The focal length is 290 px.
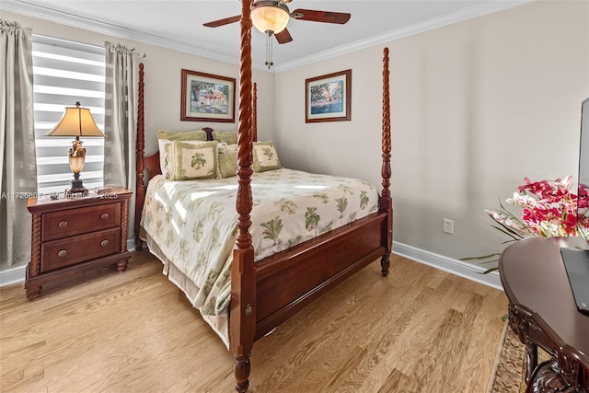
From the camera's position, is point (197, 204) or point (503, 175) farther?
point (503, 175)

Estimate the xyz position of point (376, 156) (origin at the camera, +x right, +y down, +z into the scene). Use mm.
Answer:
(923, -443, 3221)

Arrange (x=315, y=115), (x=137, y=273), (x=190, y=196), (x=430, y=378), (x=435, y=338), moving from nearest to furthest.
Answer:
(x=430, y=378)
(x=435, y=338)
(x=190, y=196)
(x=137, y=273)
(x=315, y=115)

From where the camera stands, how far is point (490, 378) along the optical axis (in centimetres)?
149

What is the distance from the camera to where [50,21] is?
2.50 meters

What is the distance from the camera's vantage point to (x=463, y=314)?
2041mm

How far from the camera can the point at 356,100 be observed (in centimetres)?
334

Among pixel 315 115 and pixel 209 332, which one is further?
pixel 315 115

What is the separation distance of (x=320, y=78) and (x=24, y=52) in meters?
2.89

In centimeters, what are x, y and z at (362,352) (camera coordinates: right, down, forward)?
(40, 91, 168)

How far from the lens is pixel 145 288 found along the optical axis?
2363 millimetres

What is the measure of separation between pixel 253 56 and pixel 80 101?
2044mm

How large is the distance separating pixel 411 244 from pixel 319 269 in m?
1.56

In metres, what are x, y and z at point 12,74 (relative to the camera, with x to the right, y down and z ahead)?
(-2.24, -0.97, 2.28)

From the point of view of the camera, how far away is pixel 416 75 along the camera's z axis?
2818 millimetres

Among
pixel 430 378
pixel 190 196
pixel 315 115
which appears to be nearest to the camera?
pixel 430 378

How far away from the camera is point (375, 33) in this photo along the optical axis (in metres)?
2.98

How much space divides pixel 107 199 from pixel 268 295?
1.80m

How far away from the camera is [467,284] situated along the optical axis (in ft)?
8.13

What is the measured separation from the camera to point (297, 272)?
1743mm

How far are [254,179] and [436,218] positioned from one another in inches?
71.8

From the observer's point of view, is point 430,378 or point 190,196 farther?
point 190,196

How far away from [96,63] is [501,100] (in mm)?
3658
